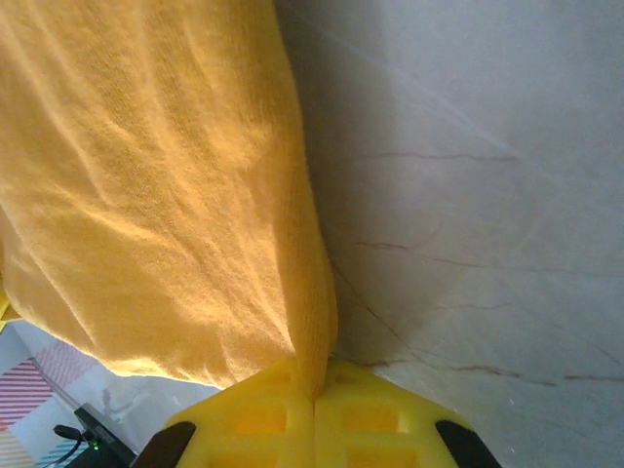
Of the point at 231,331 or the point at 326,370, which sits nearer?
the point at 326,370

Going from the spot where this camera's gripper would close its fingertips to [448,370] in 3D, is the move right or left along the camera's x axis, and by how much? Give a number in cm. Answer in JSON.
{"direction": "right", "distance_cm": 2.6}

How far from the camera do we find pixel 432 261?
64mm

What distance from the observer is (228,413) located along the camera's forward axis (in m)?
0.067

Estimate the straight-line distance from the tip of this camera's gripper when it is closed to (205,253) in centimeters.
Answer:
4.2

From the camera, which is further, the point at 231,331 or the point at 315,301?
the point at 231,331

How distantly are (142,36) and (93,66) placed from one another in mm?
23

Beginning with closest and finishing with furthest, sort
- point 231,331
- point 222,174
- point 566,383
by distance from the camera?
1. point 566,383
2. point 222,174
3. point 231,331

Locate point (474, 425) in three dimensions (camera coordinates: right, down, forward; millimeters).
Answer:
(34, 39, 77)

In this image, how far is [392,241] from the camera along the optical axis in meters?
0.067

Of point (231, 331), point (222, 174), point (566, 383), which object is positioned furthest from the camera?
point (231, 331)

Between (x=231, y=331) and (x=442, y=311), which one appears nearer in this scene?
(x=442, y=311)

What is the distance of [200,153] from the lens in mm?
83

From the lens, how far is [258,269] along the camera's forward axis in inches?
3.55

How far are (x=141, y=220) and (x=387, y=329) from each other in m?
0.074

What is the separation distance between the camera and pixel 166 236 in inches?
4.20

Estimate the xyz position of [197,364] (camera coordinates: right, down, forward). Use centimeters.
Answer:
(-3.7, 4.3, 12.8)

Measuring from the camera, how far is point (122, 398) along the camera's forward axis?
0.301 metres

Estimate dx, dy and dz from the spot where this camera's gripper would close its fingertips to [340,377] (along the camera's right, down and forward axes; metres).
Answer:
(0.005, -0.006, -0.014)

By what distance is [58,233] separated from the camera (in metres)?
0.132

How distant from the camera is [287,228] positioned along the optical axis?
73 millimetres

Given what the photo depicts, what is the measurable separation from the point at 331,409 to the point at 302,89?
2.19 inches

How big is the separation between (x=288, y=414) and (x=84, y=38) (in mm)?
89

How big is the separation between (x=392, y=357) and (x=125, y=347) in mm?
106

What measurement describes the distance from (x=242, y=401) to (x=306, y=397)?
1.2 cm

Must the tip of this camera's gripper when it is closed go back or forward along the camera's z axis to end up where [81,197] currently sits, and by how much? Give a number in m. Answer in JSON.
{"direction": "forward", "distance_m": 0.026}

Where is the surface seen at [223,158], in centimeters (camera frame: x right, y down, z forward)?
(-1.7, -1.6, 7.9)
